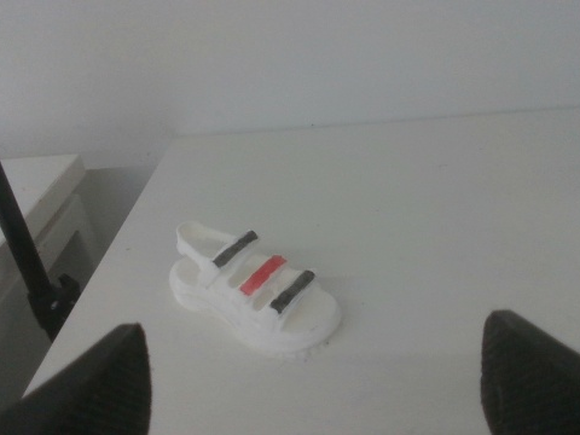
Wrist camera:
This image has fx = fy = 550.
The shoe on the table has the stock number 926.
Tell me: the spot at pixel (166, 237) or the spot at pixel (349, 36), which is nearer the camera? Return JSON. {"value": "spot at pixel (166, 237)"}
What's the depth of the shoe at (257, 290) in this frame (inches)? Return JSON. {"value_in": 13.4}
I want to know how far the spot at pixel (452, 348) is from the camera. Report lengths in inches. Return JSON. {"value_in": 12.6}
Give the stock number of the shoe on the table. The shoe's stock number is 926.
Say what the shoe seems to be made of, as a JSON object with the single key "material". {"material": "plastic or rubber"}
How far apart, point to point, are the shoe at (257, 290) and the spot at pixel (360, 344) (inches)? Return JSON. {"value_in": 2.8}
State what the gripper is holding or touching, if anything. The gripper does not appear to be holding or touching anything.
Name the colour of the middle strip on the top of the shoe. The middle strip is red.
